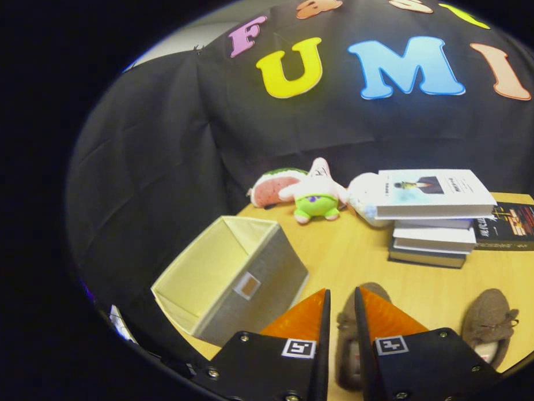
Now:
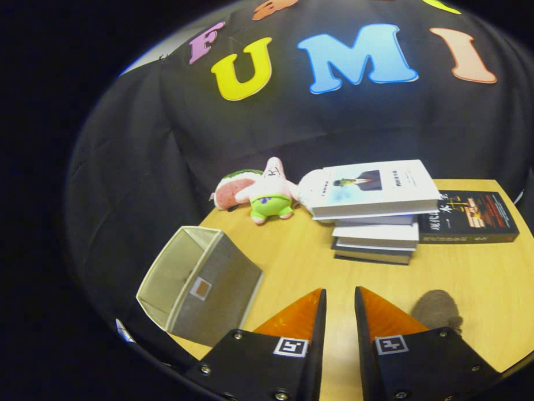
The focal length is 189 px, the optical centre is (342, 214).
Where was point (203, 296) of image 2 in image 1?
[248, 294]
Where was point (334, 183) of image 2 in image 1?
[395, 185]
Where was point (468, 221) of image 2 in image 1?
[512, 230]
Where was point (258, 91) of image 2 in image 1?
[307, 91]
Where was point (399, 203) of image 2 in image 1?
[460, 206]
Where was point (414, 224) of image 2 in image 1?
[470, 228]
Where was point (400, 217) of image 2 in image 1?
[459, 220]
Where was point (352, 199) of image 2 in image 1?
[417, 200]
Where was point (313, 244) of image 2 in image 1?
[364, 246]
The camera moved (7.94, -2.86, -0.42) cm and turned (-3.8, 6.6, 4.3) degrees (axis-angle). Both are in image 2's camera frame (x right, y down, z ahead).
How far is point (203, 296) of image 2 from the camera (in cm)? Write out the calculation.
Same point in image 1: (248, 294)
Lens distortion: too large to triangulate
Depth ≈ 22.3 cm
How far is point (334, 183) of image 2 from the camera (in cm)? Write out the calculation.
Same point in image 1: (395, 185)
Lens distortion: too large to triangulate
Depth ≈ 41.0 cm
